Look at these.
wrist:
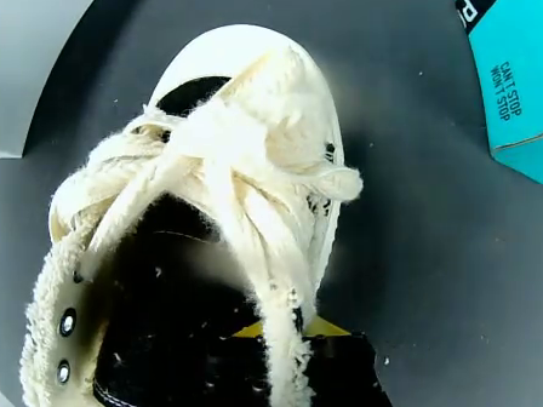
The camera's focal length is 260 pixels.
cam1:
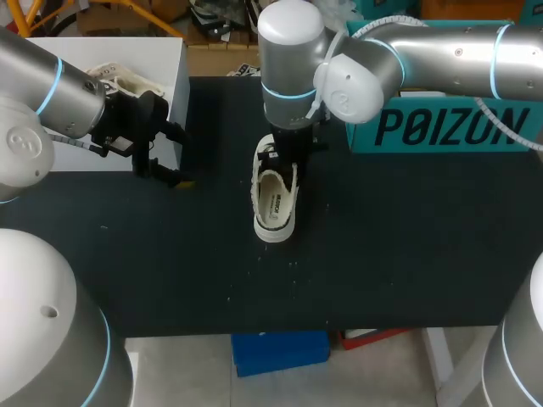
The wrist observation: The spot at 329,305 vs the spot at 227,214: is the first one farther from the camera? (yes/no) Yes
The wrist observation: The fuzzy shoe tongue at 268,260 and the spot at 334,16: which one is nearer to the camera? The fuzzy shoe tongue at 268,260
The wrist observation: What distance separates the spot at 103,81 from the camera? 14.7 centimeters
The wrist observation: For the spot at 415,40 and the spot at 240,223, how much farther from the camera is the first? 7.7 centimeters
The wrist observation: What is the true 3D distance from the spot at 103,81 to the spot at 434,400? 35.3 centimeters
